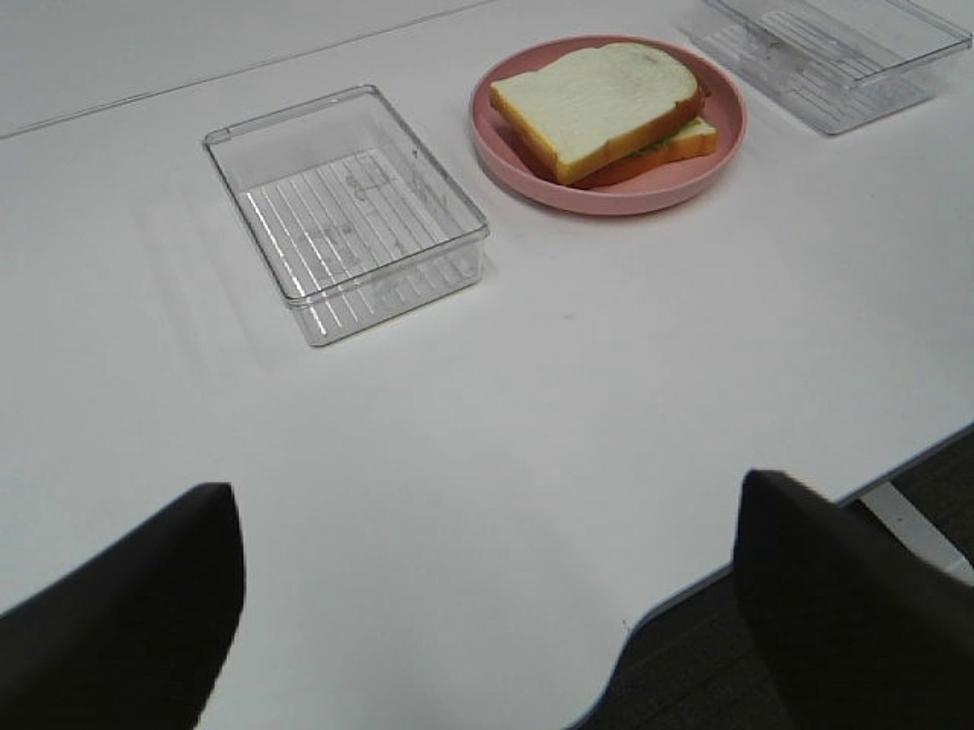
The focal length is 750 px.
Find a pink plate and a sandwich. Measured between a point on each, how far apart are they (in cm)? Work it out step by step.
Pink plate: pixel (671, 183), depth: about 55.0 cm
Sandwich: pixel (611, 113), depth: about 53.5 cm
Difference across the image: about 6.6 cm
Depth difference = 55.0 - 53.5 = 1.5 cm
Distance = sqrt(difference across the image^2 + depth difference^2) = sqrt(6.6^2 + 1.5^2) = 6.8 cm
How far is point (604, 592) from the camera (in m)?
0.361
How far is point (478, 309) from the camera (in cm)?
48.3
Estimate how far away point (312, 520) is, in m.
0.389
